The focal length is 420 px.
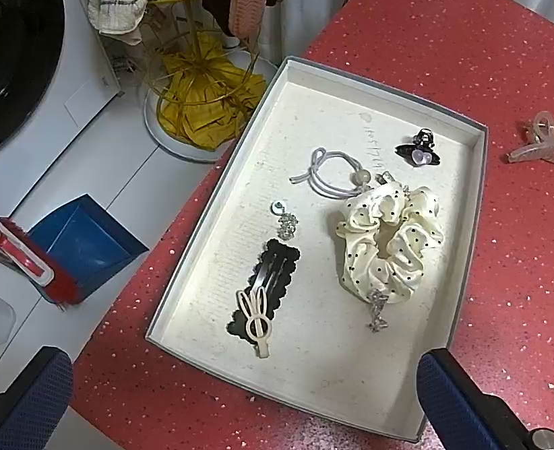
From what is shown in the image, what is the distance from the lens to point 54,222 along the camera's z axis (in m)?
0.917

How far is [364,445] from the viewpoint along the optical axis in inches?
11.05

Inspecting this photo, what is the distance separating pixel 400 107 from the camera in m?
0.384

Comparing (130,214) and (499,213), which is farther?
(130,214)

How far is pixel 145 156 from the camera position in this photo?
103.2 cm

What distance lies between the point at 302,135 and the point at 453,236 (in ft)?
0.545

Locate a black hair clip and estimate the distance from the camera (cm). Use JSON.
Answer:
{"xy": [271, 287], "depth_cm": 32.1}

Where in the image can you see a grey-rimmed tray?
(197, 224)

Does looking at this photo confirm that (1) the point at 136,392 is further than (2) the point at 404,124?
No

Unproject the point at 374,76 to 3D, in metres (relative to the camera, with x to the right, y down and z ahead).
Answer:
(0.108, -0.161, 0.425)

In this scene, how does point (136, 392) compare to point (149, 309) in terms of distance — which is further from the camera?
point (149, 309)

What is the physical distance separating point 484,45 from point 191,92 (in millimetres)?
745

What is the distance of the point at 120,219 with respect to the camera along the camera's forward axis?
0.964 metres

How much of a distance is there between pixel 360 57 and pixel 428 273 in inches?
9.89

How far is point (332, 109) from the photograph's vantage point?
39.8 cm

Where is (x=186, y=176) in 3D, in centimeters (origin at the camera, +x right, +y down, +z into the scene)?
(-22.4, -12.0, 101.4)

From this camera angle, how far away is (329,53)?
0.436 m

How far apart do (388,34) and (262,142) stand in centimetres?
22.9

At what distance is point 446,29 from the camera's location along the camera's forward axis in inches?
18.37

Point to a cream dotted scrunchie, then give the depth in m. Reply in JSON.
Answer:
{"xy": [389, 240], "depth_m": 0.318}
